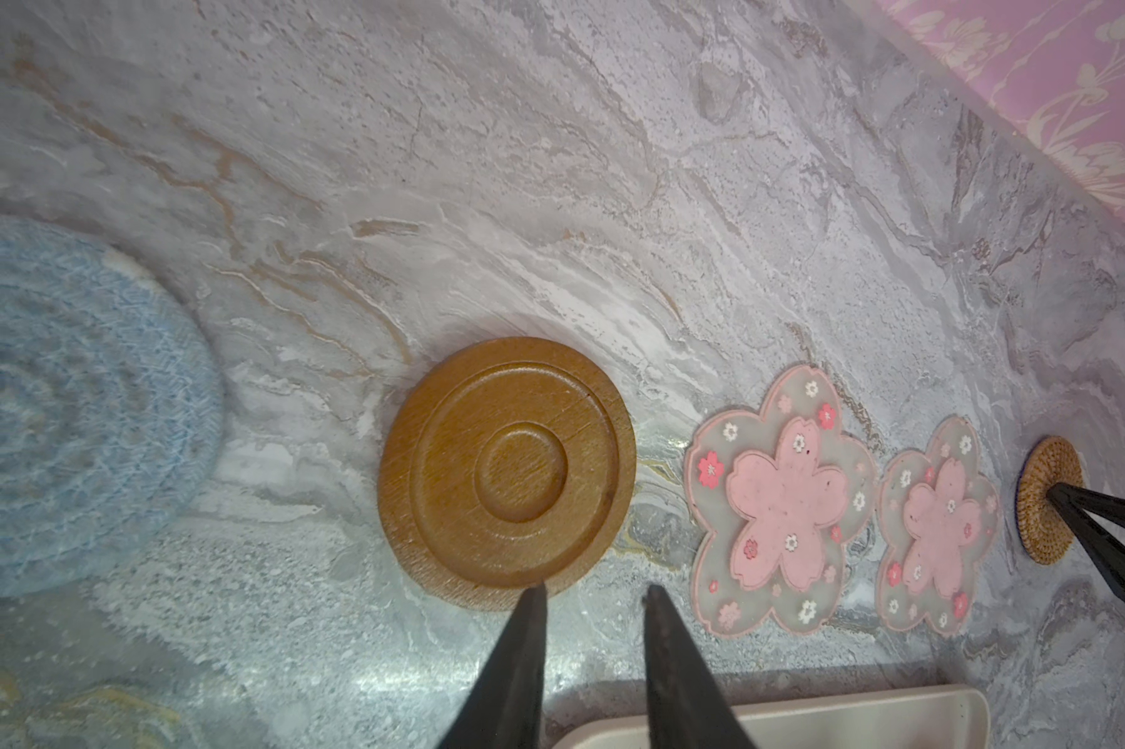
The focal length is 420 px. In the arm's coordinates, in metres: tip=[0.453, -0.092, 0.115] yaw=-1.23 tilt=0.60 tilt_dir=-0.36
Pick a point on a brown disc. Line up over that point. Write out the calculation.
Brown disc: pixel (506, 474)
Where the gripper would land: (501, 489)
Offset right in the picture: about 0.002 m
Offset up in the picture: about 0.006 m
Picture right, in the arm's axes = (cos(yaw), sin(yaw)) = (cos(-1.23), sin(-1.23)) = (0.334, -0.942)
Picture up, in the arm's axes = (-sin(yaw), cos(yaw)) = (0.942, 0.334)
Move = offset right * picture right + offset up * picture up = 0.002 * (0.334, -0.942) + 0.006 * (0.942, 0.334) = (0.006, 0.000) m
Goal = tip + move = (0.453, -0.092) + (0.006, 0.000) = (0.459, -0.092) m
Length of the move = sqrt(0.006^2 + 0.000^2) = 0.006 m
Lined up to begin with (within 0.02 m)? 0.006 < 0.02, so yes
